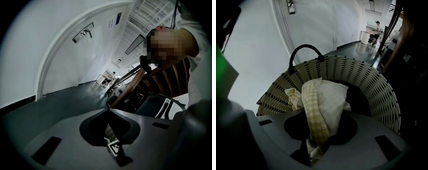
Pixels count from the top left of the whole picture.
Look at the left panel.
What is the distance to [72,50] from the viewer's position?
0.486 m

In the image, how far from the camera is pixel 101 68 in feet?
9.177

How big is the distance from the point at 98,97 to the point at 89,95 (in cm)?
46.6

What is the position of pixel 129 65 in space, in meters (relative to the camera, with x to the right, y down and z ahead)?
(1.513, -1.261, 2.881)

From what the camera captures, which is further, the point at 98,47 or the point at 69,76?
the point at 98,47

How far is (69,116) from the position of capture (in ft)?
1.732

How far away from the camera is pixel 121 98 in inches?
51.33

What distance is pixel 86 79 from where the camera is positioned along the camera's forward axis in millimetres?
1789

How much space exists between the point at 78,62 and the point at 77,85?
80.7 centimetres

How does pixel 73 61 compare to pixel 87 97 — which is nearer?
pixel 73 61

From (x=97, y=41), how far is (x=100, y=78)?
3.190 meters

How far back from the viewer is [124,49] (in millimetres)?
2239

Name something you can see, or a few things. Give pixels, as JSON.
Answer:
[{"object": "wooden chair", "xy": [159, 79]}]

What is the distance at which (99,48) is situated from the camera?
3.306 feet

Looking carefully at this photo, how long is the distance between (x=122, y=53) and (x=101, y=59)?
1.716 meters

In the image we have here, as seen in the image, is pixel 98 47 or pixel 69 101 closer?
pixel 69 101

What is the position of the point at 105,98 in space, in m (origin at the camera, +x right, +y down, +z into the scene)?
(-0.036, 0.611, 2.273)

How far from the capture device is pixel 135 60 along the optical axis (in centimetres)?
231.7
